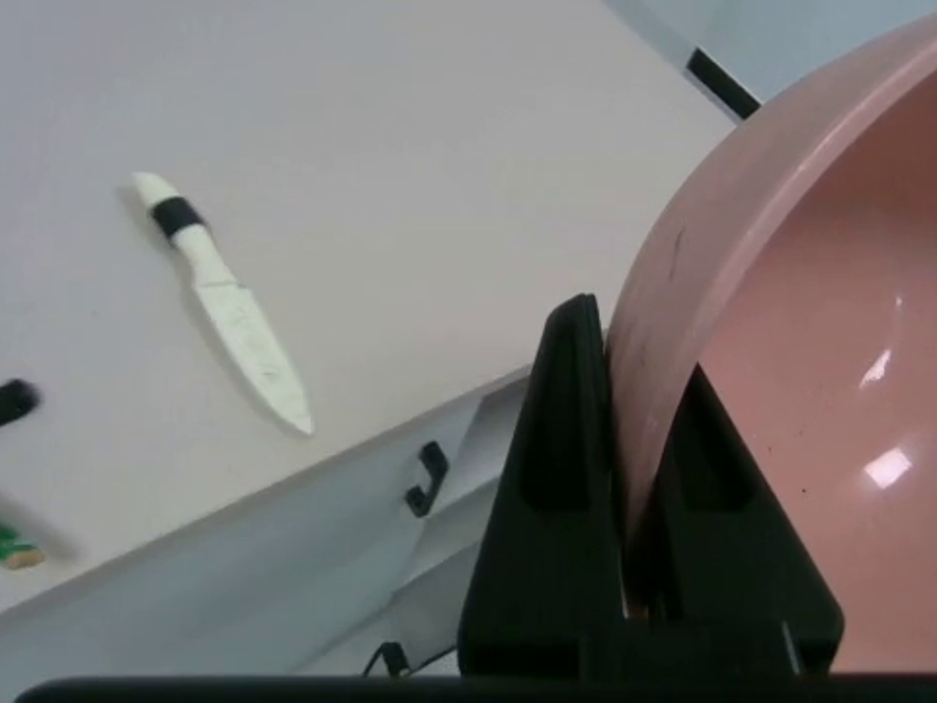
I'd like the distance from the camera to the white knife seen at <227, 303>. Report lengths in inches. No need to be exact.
15
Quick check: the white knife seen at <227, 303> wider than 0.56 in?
Yes.
